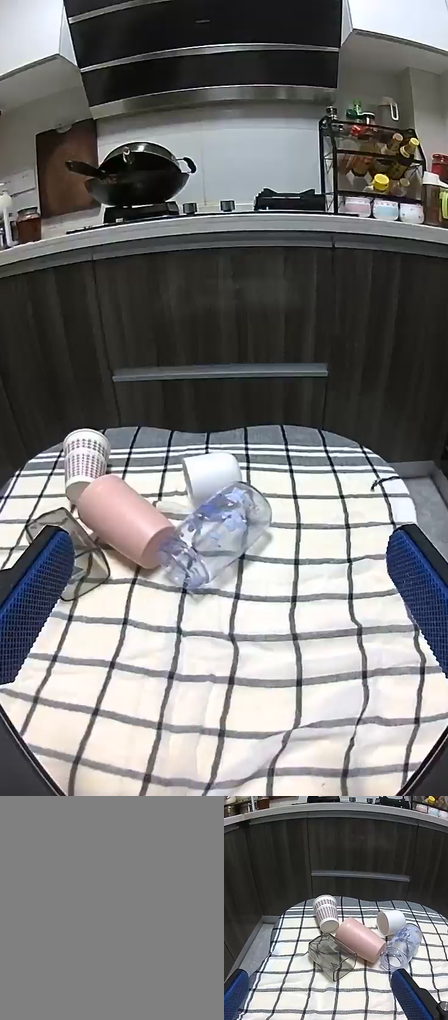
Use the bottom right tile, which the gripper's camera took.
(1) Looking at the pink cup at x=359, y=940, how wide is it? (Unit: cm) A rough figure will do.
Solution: 7 centimetres
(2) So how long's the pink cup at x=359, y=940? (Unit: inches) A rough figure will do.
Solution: 5 inches
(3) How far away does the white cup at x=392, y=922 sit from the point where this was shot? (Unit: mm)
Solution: 417 millimetres
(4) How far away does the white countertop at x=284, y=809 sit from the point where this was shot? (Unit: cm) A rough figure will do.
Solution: 75 centimetres
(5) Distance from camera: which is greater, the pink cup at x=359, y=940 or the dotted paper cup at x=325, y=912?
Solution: the dotted paper cup
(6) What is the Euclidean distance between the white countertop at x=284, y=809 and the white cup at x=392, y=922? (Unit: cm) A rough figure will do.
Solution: 77 centimetres
